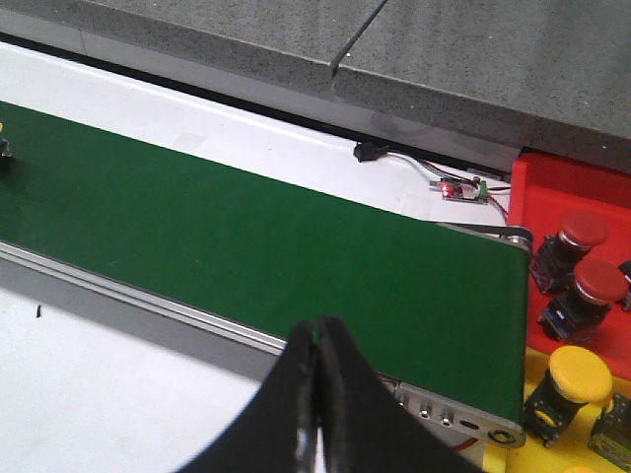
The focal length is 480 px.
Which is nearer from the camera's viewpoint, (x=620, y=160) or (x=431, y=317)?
(x=431, y=317)

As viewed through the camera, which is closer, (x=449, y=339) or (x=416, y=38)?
(x=449, y=339)

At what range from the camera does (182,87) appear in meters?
0.652

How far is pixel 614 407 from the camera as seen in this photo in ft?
1.099

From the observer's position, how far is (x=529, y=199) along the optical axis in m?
0.531

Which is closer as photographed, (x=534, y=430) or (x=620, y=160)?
(x=534, y=430)

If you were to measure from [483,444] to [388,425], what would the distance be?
1.076 ft

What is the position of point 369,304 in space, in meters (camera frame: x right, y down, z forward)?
(0.041, 0.056, 0.347)

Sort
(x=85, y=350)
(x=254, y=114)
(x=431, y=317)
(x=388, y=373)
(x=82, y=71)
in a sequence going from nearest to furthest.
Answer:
(x=388, y=373) → (x=431, y=317) → (x=85, y=350) → (x=254, y=114) → (x=82, y=71)

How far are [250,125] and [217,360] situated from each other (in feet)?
1.057

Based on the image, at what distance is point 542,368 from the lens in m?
0.371

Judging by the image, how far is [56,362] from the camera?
1.228ft

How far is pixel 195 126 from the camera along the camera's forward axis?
600mm

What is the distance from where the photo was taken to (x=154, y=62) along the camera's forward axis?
2.112ft

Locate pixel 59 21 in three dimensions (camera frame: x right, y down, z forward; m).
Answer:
(-0.333, -0.269, 0.646)

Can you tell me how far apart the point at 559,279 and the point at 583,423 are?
0.119m

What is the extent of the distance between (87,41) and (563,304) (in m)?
0.654

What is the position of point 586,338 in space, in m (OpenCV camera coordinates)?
(0.224, 0.093, 0.401)

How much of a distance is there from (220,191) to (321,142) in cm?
21.0

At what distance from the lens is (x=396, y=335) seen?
330 mm

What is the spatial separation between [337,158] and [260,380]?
0.289m

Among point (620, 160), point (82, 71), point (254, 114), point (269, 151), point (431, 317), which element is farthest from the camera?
point (82, 71)

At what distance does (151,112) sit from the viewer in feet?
2.016
